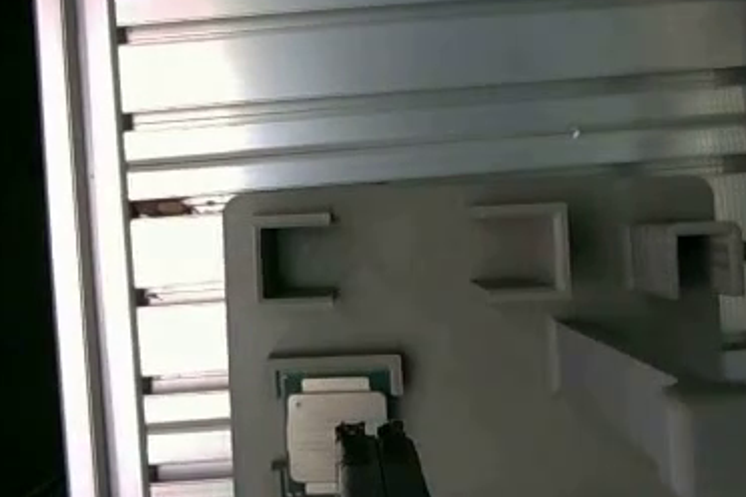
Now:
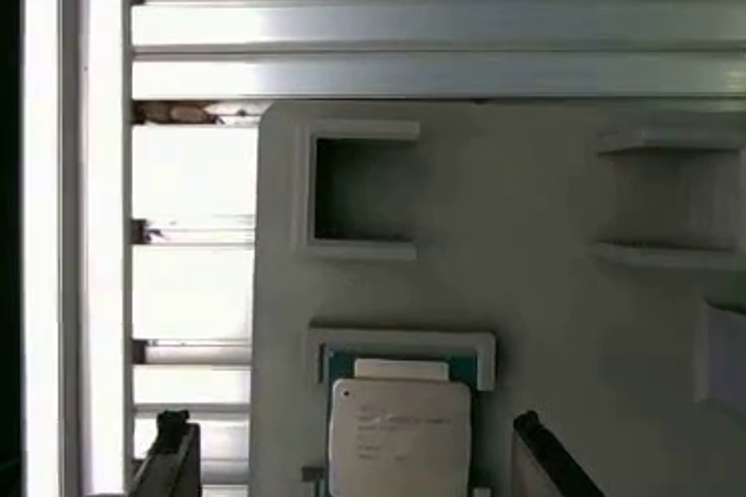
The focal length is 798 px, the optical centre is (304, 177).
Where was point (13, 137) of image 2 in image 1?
[12, 192]
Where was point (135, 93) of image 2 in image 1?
[130, 195]
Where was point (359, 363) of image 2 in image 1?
[306, 382]
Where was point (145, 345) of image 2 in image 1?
[151, 380]
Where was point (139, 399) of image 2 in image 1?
[149, 421]
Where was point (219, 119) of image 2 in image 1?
[194, 209]
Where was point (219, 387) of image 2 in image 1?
[207, 407]
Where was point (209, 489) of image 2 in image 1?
[207, 483]
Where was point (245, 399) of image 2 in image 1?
[226, 414]
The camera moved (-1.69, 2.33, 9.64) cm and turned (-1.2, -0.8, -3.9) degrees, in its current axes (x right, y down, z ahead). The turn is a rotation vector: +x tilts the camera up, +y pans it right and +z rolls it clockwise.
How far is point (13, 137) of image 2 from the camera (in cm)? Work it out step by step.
Match in image 1: (12, 192)
Lens distortion: small
Corrected for the turn = (12, 192) rotated by (1.2, 0.8, 3.9) degrees = (25, 156)
Disparity in y = 156 - 137 = 19 px
Pixels from centre = 156 - 177 = -21 px
Depth = (focal length * move down - pixels from centre * move ahead) / disparity = (798 * 2.33 - (-21) * 9.64) / 19 = (1859.34 - (-202.44)) / 19 = 2061.78 / 19 = 108.5 cm
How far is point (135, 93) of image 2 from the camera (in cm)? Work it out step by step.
Match in image 1: (130, 195)
Lens distortion: small
Corrected for the turn = (130, 195) rotated by (1.2, 0.8, 3.9) degrees = (141, 167)
Disparity in y = 167 - 93 = 74 px
Pixels from centre = 167 - 177 = -10 px
Depth = (focal length * move down - pixels from centre * move ahead) / disparity = (798 * 2.33 - (-10) * 9.64) / 74 = (1859.34 - (-96.4)) / 74 = 1955.74 / 74 = 26.4 cm
